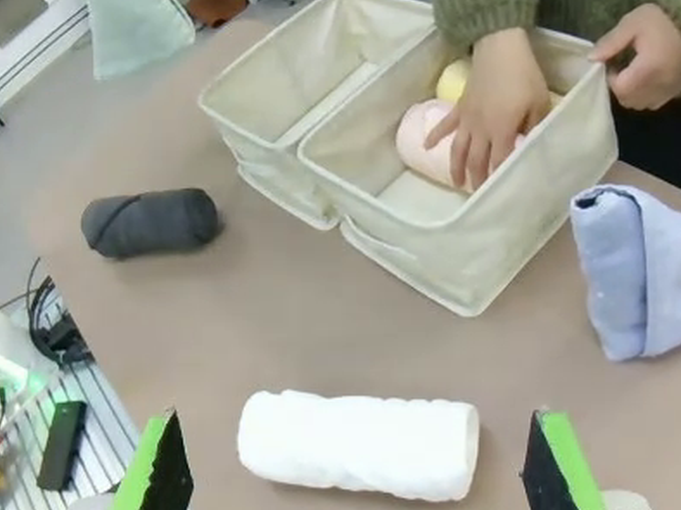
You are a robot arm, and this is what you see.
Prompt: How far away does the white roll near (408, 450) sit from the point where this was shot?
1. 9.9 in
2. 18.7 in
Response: 2. 18.7 in

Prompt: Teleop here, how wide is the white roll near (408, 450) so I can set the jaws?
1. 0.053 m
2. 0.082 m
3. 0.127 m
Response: 2. 0.082 m

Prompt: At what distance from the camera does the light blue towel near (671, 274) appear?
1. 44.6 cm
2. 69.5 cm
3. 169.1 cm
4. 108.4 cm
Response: 1. 44.6 cm

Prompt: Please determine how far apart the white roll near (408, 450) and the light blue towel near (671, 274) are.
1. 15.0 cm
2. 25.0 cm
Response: 2. 25.0 cm

